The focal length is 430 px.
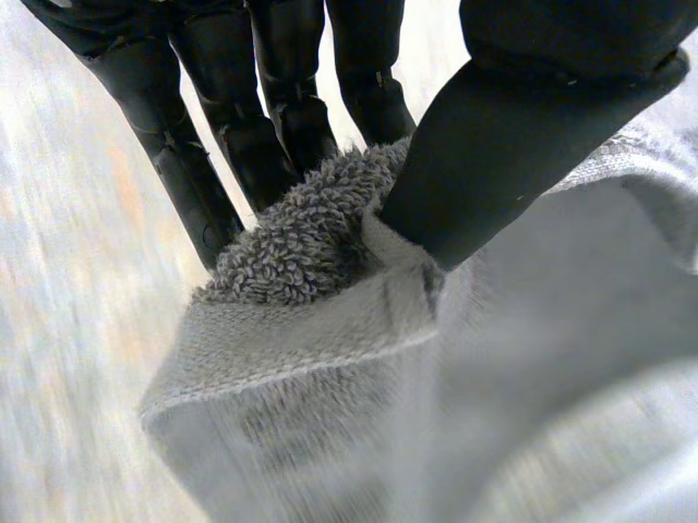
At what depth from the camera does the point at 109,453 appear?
48.0cm

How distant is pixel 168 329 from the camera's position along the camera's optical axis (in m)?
0.516

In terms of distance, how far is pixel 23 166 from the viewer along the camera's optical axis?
1.742ft

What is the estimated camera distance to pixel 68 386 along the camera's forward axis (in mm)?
487

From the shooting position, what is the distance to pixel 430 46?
0.731 meters

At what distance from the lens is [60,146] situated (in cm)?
54.3

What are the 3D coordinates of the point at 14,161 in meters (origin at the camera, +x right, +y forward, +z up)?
(-0.420, 0.531, 0.130)

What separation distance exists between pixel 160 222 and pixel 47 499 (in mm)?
332

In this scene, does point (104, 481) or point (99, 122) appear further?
point (99, 122)

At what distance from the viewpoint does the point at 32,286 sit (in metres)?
0.504

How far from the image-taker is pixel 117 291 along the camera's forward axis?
20.34 inches

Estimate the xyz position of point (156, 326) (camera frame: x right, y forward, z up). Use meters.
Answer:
(-0.234, 0.515, -0.074)

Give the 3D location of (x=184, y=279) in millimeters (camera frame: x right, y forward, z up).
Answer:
(-205, 531, -18)

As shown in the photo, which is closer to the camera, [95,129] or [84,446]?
[84,446]

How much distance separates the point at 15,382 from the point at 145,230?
22.2 cm

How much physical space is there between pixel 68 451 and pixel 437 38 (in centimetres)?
80.5

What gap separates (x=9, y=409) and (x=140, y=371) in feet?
0.462

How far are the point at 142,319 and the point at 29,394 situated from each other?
14.2 cm

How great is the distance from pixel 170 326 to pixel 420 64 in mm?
572

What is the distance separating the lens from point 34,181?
1.737ft
